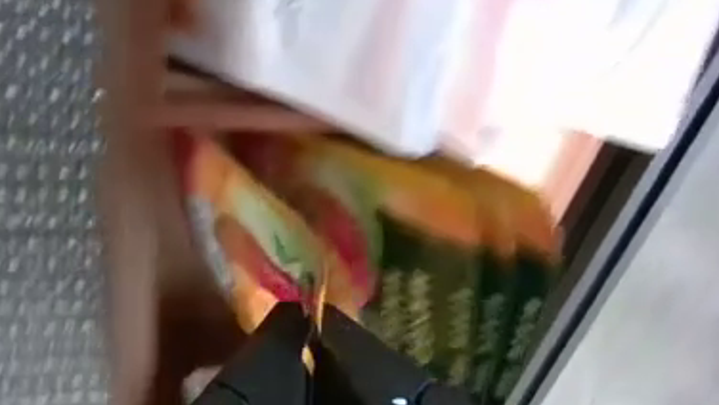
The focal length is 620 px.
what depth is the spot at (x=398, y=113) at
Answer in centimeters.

about 9.8 cm

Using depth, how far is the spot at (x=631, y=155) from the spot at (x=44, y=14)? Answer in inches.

about 7.6 in

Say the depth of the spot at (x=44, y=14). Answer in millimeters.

about 137 mm

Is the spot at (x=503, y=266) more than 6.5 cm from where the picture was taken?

yep

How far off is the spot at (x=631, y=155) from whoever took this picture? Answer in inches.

about 9.1 in

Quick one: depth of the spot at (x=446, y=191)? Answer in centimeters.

about 12.1 cm

